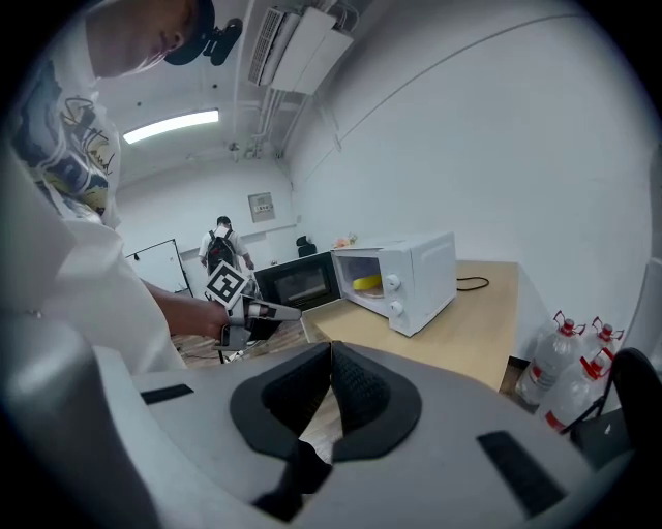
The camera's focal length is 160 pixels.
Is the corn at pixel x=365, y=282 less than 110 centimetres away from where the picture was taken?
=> yes
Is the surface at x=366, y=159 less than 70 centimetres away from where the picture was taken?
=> no
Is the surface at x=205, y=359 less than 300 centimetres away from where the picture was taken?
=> yes
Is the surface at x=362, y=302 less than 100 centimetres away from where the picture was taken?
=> yes
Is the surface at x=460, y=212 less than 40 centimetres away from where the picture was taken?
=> no
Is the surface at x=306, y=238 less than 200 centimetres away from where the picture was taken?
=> no
